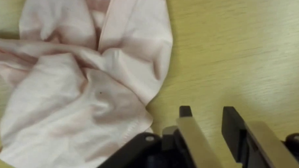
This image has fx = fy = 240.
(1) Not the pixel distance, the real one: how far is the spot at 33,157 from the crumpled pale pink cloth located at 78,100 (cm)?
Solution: They're about 8.5 centimeters apart.
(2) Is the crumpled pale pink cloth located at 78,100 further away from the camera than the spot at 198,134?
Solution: yes
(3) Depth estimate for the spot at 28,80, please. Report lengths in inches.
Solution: Somewhere near 9.4 inches.
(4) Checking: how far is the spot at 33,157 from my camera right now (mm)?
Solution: Estimated at 258 millimeters.
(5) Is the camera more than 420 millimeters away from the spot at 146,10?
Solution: no
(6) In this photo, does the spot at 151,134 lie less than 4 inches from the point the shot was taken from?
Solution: no
